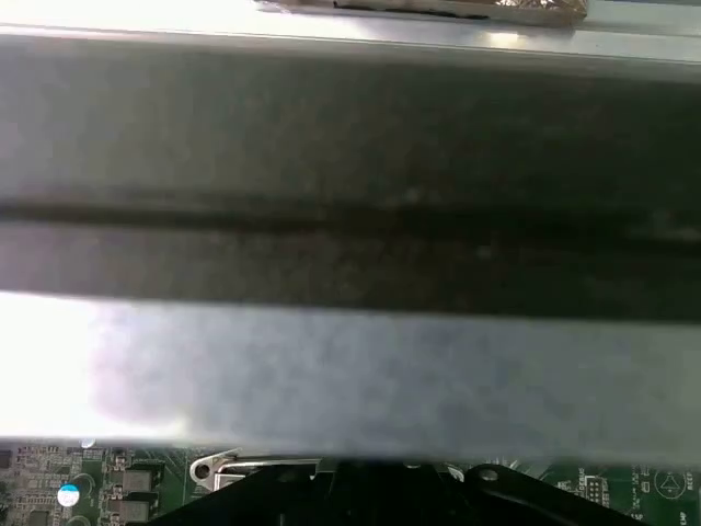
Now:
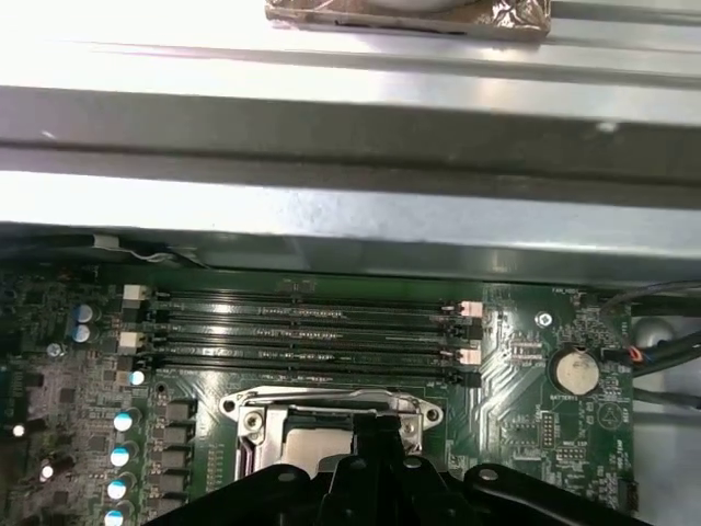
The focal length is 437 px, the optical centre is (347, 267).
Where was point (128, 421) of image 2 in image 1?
[76, 494]
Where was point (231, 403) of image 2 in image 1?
[205, 468]
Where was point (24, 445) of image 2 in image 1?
out of view
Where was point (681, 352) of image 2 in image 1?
out of view
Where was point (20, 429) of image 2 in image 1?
out of view
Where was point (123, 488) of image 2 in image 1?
out of view
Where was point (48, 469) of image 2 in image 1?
out of view
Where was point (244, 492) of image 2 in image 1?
on the gripper
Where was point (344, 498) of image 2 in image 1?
on the gripper
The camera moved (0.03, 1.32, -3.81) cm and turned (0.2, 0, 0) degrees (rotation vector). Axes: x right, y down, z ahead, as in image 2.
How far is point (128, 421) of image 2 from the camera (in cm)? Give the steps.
Match in image 1: (76, 494)
Lens distortion: small
Without the rotation = (76, 494) rotated by (-0.2, 0, 0) degrees = (76, 496)
Disparity in y = 496 - 421 = 75 px
Pixels from centre = 496 - 267 = 229 px
Depth = (focal length * move down - pixels from centre * move ahead) / disparity = (437 * 1.32 - 229 * (-3.81)) / 75 = (576.84 - (-872.49)) / 75 = 1449.33 / 75 = 19.3 cm
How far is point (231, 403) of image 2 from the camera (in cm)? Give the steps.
Match in image 1: (205, 468)
Lens distortion: small
Without the rotation = (205, 468) rotated by (-0.2, 0, 0) degrees = (205, 470)
Disparity in y = 470 - 403 = 67 px
Pixels from centre = 470 - 267 = 203 px
Depth = (focal length * move down - pixels from centre * move ahead) / disparity = (437 * 1.32 - 203 * (-3.81)) / 67 = (576.84 - (-773.43)) / 67 = 1350.27 / 67 = 20.2 cm
